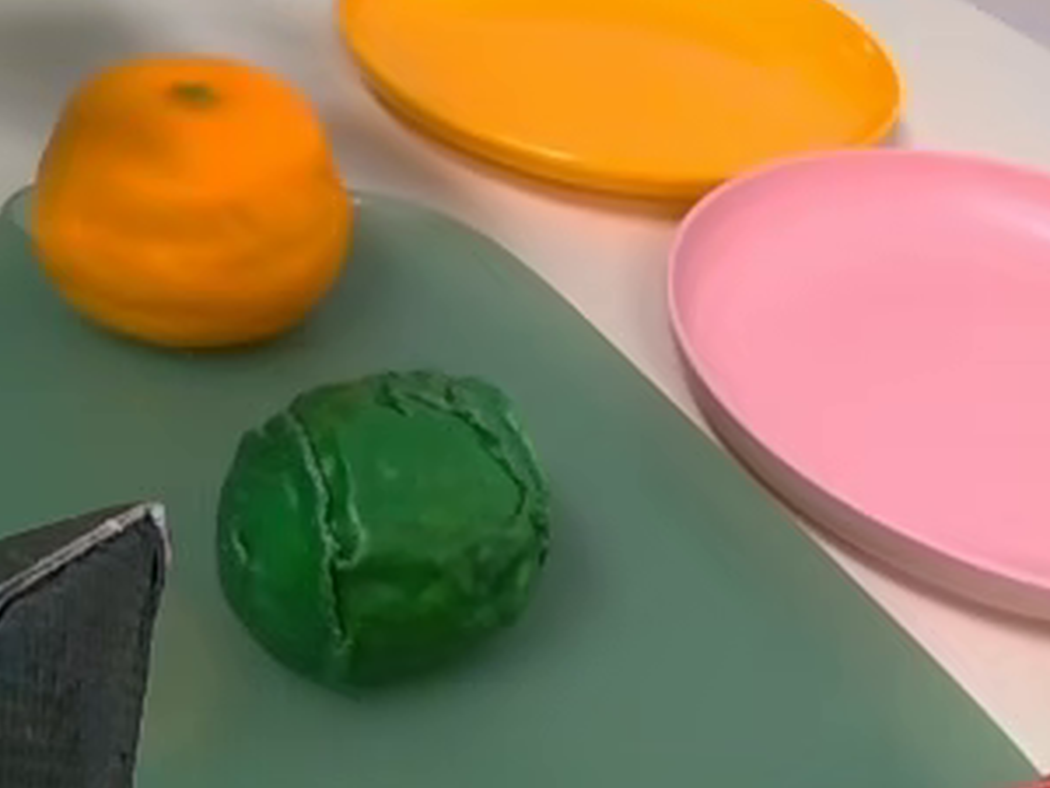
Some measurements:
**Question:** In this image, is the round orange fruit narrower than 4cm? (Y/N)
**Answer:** N

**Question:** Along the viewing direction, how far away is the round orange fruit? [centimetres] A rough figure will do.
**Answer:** approximately 30cm

